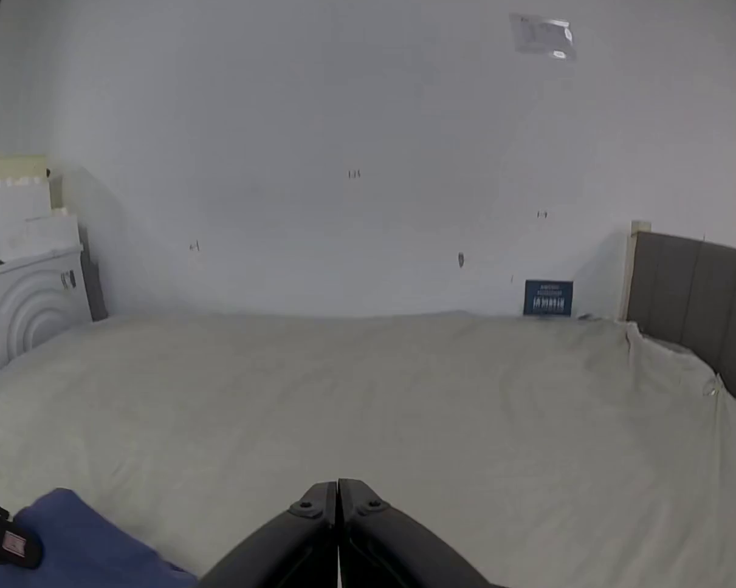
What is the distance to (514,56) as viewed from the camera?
0.927 meters

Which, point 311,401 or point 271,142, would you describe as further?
point 271,142

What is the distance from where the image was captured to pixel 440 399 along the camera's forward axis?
57.6cm

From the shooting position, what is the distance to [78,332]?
0.993 metres

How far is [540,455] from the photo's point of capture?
1.353 ft

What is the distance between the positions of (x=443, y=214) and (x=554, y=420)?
0.760 m

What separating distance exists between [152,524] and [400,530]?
0.406 metres

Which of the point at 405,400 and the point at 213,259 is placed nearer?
the point at 405,400

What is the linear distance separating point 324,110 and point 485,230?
26.00 inches

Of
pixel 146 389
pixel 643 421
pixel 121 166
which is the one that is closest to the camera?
pixel 643 421

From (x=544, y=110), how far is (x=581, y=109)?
0.142 metres

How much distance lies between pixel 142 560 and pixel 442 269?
42.39 inches

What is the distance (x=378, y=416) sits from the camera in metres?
0.533

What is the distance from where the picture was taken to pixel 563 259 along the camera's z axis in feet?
3.459

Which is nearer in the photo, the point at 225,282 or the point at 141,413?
the point at 141,413

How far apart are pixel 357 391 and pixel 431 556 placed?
57.4 centimetres

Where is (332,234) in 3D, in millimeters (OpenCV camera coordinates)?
(-119, -203, 1155)

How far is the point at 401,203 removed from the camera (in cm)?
110.0

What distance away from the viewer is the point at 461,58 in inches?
37.77

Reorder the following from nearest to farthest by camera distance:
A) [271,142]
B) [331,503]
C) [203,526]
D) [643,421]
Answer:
1. [331,503]
2. [203,526]
3. [643,421]
4. [271,142]

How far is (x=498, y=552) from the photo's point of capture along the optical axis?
10.79 inches

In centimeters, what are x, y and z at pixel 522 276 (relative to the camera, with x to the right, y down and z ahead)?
(51.6, -6.7, 108.9)

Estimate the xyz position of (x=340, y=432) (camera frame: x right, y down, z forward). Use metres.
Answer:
(-0.040, 0.210, 0.494)
